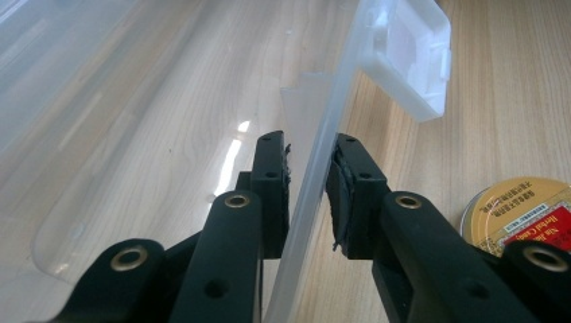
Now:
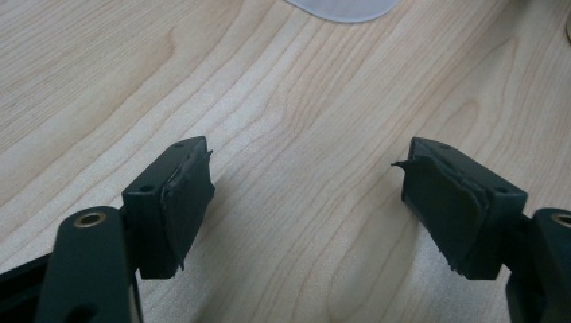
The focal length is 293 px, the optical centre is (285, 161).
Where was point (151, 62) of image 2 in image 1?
out of view
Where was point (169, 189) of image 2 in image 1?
on the gripper
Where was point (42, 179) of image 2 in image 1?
out of view
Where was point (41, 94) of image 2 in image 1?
out of view
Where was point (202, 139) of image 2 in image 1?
on the gripper
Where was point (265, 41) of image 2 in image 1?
out of view
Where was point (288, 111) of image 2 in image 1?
out of view
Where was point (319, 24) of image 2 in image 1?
out of view
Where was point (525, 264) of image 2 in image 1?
on the gripper
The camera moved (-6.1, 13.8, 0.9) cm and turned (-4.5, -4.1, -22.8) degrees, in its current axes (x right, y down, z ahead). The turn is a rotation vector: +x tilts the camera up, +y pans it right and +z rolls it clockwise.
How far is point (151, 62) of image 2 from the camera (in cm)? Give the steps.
Match in image 1: out of view, so can't triangulate
Depth by eye: about 13.1 cm
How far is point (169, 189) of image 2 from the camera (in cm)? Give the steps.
Match in image 1: it moves with the camera, so can't triangulate
Depth by eye: about 6.8 cm
